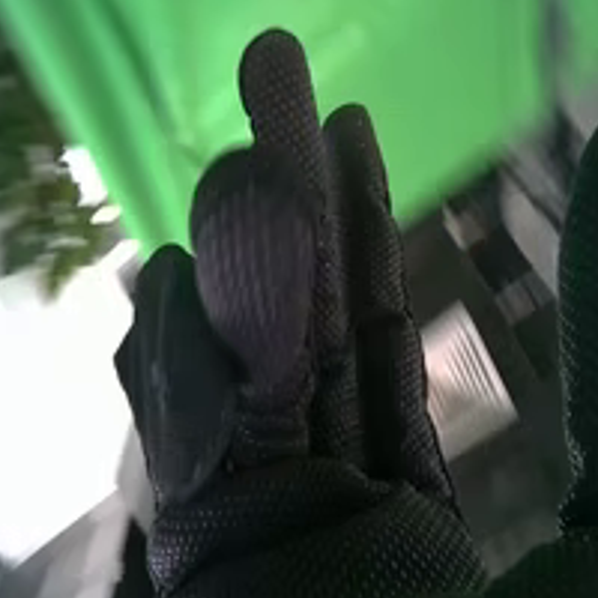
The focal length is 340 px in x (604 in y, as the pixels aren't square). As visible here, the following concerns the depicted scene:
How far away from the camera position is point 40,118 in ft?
7.448

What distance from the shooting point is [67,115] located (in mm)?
1145

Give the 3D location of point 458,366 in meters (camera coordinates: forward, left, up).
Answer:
(2.318, -1.093, -0.258)

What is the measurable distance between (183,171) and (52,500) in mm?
2489

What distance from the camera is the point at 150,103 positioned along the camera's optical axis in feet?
3.985

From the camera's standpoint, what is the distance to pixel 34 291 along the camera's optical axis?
7.921ft

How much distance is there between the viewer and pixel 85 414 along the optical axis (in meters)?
2.721

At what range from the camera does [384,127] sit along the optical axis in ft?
4.348

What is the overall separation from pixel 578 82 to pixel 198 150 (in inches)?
58.38

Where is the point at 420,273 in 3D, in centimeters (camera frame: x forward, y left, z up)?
(268.0, -95.8, 11.4)

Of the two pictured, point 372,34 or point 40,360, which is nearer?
point 372,34

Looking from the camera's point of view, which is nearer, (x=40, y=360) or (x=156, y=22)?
(x=156, y=22)

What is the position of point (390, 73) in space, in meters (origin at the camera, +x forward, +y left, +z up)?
(1.267, -0.344, 0.481)

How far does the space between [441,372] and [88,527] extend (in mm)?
2968

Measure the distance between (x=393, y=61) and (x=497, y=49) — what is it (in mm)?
400

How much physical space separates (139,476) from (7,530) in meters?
1.044

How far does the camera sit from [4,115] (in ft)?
7.039

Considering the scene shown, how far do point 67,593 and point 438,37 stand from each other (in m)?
3.335

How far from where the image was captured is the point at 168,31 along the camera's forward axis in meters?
1.132

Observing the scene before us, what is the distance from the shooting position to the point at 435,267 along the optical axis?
8.684 ft
